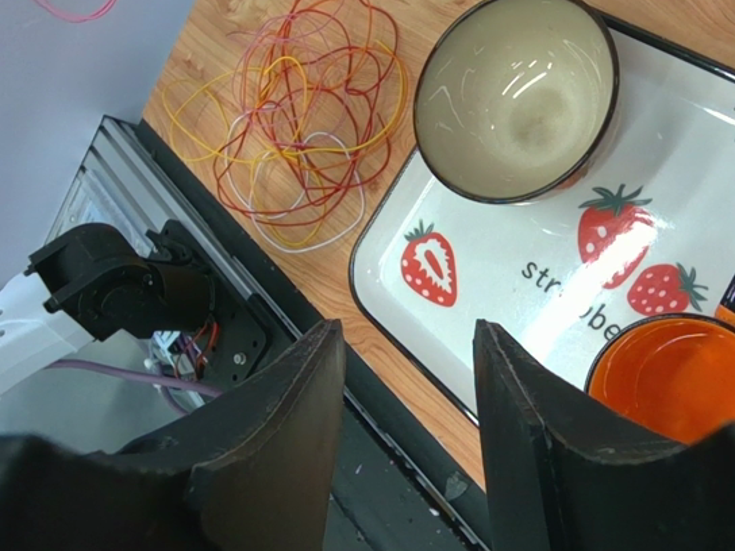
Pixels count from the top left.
Prompt: Which has the larger distance to the camera, the surface at [523, 301] or the surface at [135, 304]? Answer in JSON.
Response: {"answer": "surface at [135, 304]"}

Prompt: Give me the range from the camera to the surface at [732, 172]. (Unit: millimeters) Answer in JSON.
Response: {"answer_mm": 317}

Prompt: camera distance: the surface at [433, 139] less than the surface at [280, 255]? Answer in JSON.
Response: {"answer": true}

Prompt: Tell me the distance from the viewpoint to the surface at [628, 280]. (Unit: millimeters) Answer in JSON.
Response: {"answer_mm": 349}

Prompt: what depth is the surface at [451, 210] at
(Unit: millimeters) Answer in JSON.
Response: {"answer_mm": 429}

